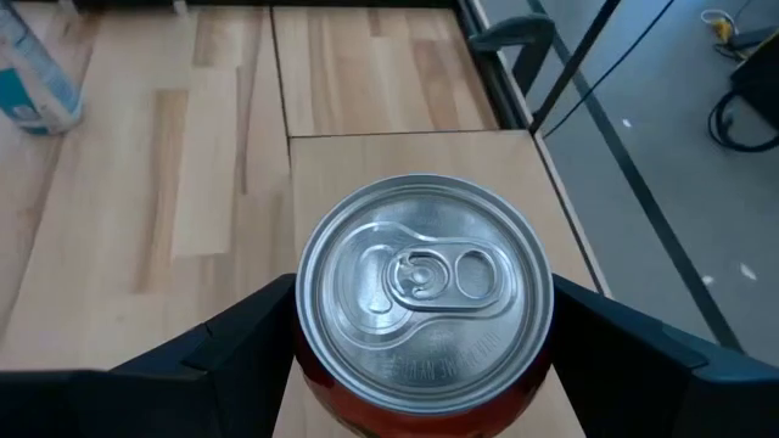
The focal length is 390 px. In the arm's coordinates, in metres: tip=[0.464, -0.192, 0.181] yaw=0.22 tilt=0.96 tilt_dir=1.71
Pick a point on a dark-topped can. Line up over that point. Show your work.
Dark-topped can: pixel (426, 304)
Where the gripper would land: (424, 287)
Gap right in the image ~ -0.004 m
Gap up in the image ~ -0.015 m
Image right, in the arm's axes = (cos(yaw), sin(yaw)) = (cos(0.22), sin(0.22)) = (0.976, 0.218)
Image up, in the arm's axes = (-sin(yaw), cos(yaw)) = (-0.218, 0.976)
Move = gap right * image right + gap up * image up = -0.004 * (0.976, 0.218) + (-0.015) * (-0.218, 0.976) = (-0.001, -0.016) m
Goal = tip + move = (0.464, -0.192) + (-0.001, -0.016) = (0.463, -0.208) m
Length of the move = sqrt((-0.001)**2 + (-0.016)**2) = 0.016 m
Lined up to begin with (within 0.02 m)? 0.016 < 0.02, so yes
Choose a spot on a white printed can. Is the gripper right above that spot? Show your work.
White printed can: pixel (39, 93)
Where the gripper would land: (424, 287)
Gap right in the image ~ -0.260 m
Gap up in the image ~ 0.199 m
Image right, in the arm's axes = (cos(yaw), sin(yaw)) = (cos(0.22), sin(0.22)) = (0.976, 0.218)
Image up, in the arm's axes = (-sin(yaw), cos(yaw)) = (-0.218, 0.976)
Move = gap right * image right + gap up * image up = -0.260 * (0.976, 0.218) + 0.199 * (-0.218, 0.976) = (-0.297, 0.138) m
Goal = tip + move = (0.464, -0.192) + (-0.297, 0.138) = (0.167, -0.054) m
Length of the move = sqrt((-0.297)**2 + 0.138**2) = 0.327 m
Lined up (within 0.02 m)? 0.327 >= 0.02, so no
